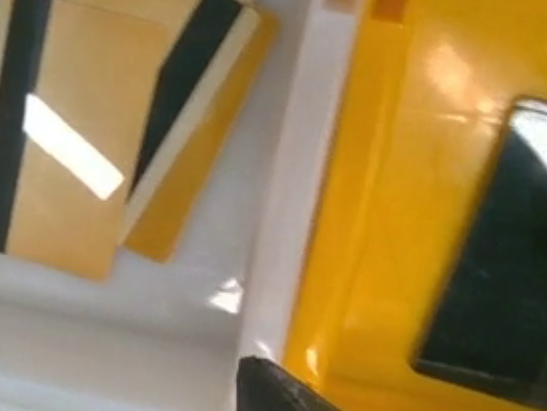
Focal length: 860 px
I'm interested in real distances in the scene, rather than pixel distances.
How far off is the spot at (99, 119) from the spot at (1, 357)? 80 mm
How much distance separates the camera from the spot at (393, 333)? 280 mm
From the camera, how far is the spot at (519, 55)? 259 mm
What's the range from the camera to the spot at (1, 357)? 255 mm
